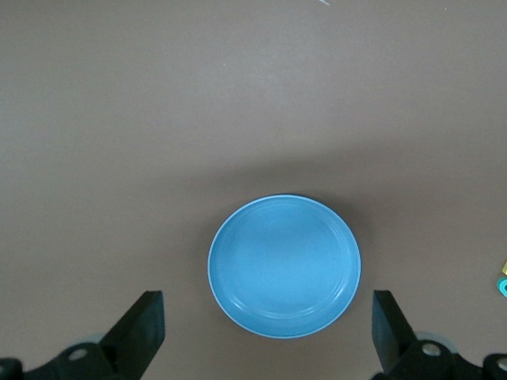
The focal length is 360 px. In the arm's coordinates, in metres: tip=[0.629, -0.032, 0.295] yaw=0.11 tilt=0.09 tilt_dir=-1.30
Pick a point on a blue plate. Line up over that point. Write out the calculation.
Blue plate: at (283, 263)
Spot straight below the gripper: (280, 171)
Offset right in the image ≈ 0.001 m
Offset up in the image ≈ -0.125 m
Image right, in the arm's axes = (cos(yaw), sin(yaw)) = (cos(0.11), sin(0.11)) = (0.994, 0.110)
Image up, in the arm's axes = (-sin(yaw), cos(yaw)) = (-0.110, 0.994)
Move = offset right × image right + offset up × image up = 0.001 × (0.994, 0.110) + (-0.125) × (-0.110, 0.994) = (0.015, -0.124) m
Goal = tip + move = (0.629, -0.032) + (0.015, -0.124) = (0.644, -0.156) m
Distance to move = √(0.015² + (-0.124)²) = 0.125 m
Lined up before the move (within 0.02 m)? 0.125 ≥ 0.02, so no
